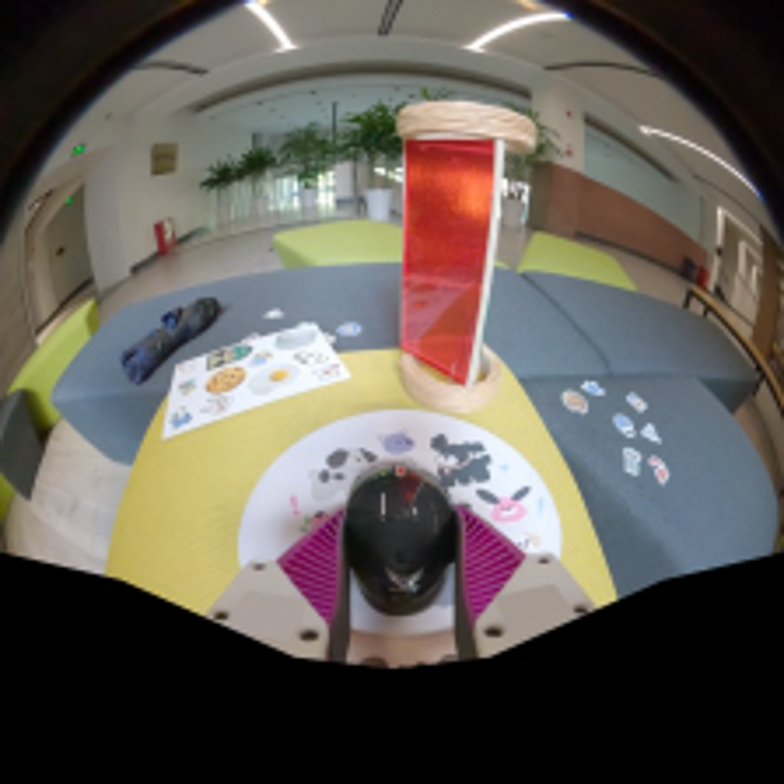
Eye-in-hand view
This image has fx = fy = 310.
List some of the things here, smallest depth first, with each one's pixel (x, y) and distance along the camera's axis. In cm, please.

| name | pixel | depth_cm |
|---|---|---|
| small sticker | [180, 418] | 26.3 |
| small sticker | [631, 460] | 27.6 |
| small sticker | [621, 421] | 32.2 |
| small sticker | [572, 400] | 35.6 |
| dark blue folded umbrella | [155, 348] | 39.9 |
| lime green ottoman | [334, 243] | 95.2 |
| lime green ottoman | [547, 253] | 99.4 |
| red fire extinguisher | [162, 232] | 327.5 |
| green potted plant | [516, 166] | 331.6 |
| green potted plant | [218, 180] | 408.8 |
| green potted plant | [257, 162] | 410.6 |
| green potted plant | [306, 152] | 416.7 |

